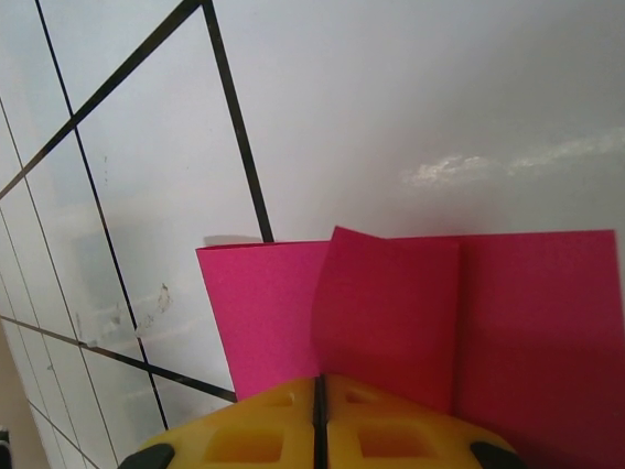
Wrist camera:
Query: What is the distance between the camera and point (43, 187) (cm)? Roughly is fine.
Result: 22 centimetres
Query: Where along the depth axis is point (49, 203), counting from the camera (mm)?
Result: 216 millimetres
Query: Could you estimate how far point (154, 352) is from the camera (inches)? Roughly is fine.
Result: 6 inches
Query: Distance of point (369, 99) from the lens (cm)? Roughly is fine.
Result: 7 centimetres
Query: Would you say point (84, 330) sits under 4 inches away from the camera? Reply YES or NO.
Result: NO
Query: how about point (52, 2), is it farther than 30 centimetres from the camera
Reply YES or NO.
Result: NO
